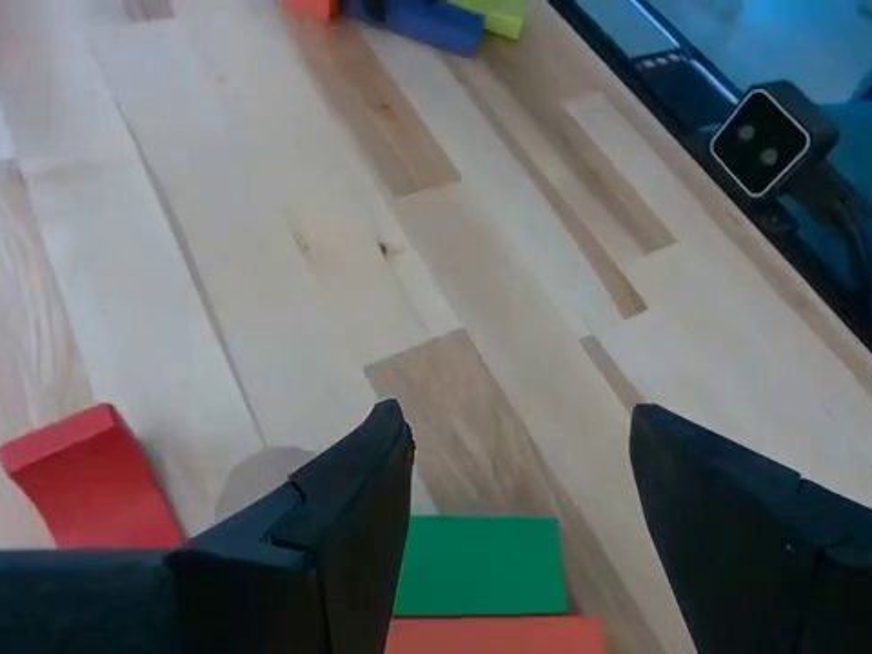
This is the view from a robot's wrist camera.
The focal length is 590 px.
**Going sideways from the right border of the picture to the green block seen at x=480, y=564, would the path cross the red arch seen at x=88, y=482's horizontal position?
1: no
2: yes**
1

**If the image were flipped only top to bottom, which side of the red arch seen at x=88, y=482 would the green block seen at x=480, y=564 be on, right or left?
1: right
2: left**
1

